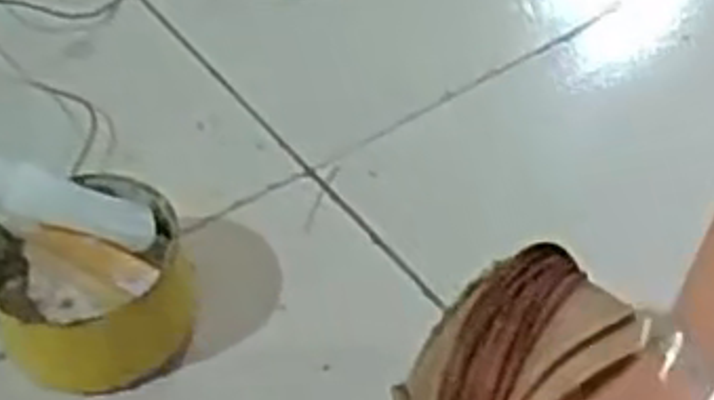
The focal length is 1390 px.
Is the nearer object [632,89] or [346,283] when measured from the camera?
[346,283]

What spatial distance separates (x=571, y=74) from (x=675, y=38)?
6.2 centimetres

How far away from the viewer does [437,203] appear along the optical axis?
2.197 ft

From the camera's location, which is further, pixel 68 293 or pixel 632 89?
pixel 632 89

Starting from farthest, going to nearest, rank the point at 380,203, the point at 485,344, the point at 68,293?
the point at 380,203 → the point at 68,293 → the point at 485,344

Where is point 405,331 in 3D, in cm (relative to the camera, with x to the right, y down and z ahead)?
(2.1, 5.8, 61.0)

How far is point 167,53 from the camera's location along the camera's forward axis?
73.6 centimetres

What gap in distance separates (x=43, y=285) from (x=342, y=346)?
0.414ft

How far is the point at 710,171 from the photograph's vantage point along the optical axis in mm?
693

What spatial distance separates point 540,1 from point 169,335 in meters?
0.303

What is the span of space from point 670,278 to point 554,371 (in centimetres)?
21.4

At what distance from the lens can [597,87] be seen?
715 millimetres

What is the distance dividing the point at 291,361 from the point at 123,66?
209mm

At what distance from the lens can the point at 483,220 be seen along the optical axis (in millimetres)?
674

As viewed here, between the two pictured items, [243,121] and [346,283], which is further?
[243,121]

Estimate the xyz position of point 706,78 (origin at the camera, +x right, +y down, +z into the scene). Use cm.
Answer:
(18.3, -6.4, 72.0)

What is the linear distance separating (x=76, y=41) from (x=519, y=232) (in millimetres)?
248

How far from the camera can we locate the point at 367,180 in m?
0.668

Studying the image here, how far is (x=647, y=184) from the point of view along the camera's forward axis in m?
0.693

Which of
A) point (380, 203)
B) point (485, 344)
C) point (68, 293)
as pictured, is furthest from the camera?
point (380, 203)

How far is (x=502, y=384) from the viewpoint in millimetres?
473

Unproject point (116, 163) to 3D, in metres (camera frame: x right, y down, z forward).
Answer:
(-0.114, -0.017, 0.680)

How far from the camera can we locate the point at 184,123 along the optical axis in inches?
27.74
